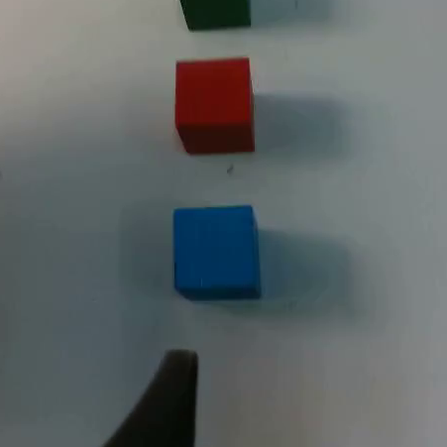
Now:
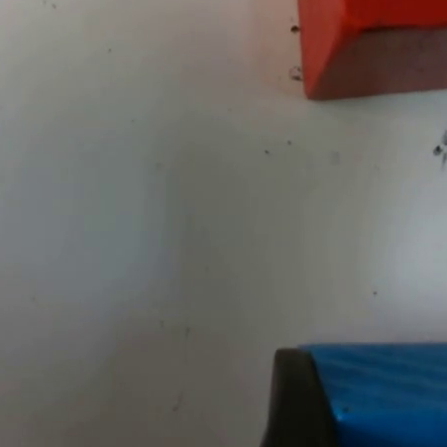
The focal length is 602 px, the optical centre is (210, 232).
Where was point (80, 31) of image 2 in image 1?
[121, 109]
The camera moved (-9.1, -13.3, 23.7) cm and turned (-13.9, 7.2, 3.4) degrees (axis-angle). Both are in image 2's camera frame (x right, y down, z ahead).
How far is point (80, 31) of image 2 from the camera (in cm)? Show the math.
In image 1: (121, 109)
Lens distortion: small
Corrected for the turn = (121, 109) rotated by (13.9, -7.2, -3.4) degrees = (18, -52)
Parallax in y = -52 − 31 = -83 px
Pixels from centre = -52 − 232 = -284 px
Depth = (focal length × move down − pixels from centre × move ahead) / parallax = (602 × (-13.3) − (-284) × 23.7) / (-83) = (-8006.6 − (-6730.8)) / (-83) = -1275.8 / (-83) = 15.4 cm
